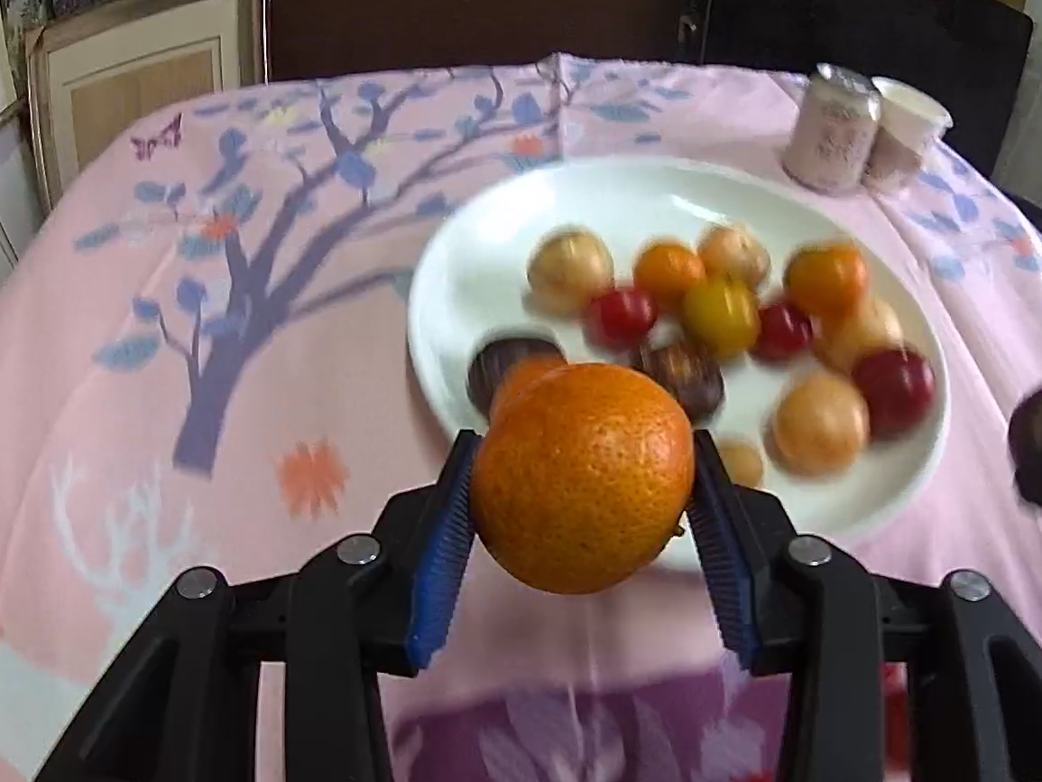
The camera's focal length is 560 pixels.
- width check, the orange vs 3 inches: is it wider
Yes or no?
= No.
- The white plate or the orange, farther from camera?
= white plate
